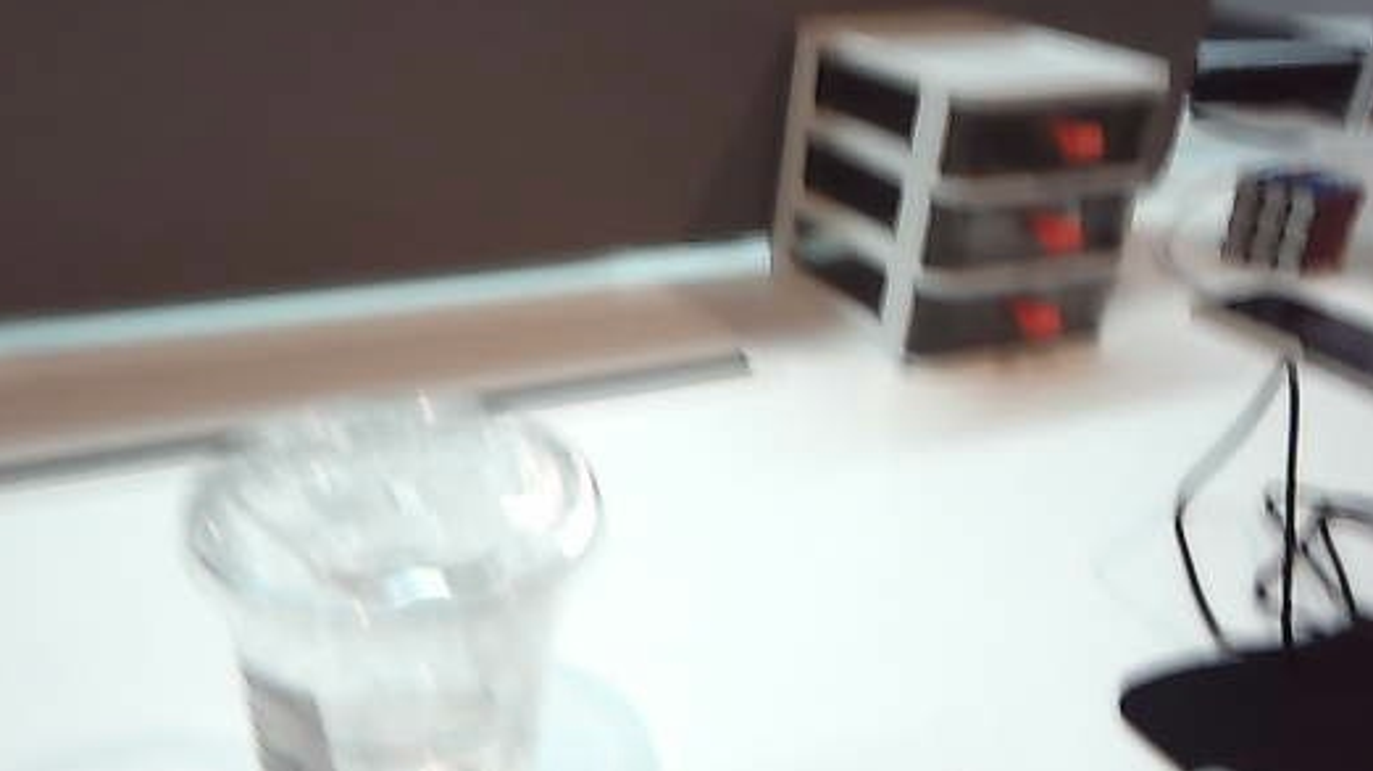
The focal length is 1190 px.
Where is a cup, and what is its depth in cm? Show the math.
Location: (390, 680)
Endpoints: (244, 703), (556, 608)
Size in pixels = √((556 - 244)² + (703 - 608)²) = 326 px
Real size ≈ 7.3 cm
Distance = focal length · real size / size in pixels = 1190 · 7.3 / 326 = 26.6 cm
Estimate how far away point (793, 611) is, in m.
0.441
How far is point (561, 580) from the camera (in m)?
0.261
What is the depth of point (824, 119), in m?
0.682
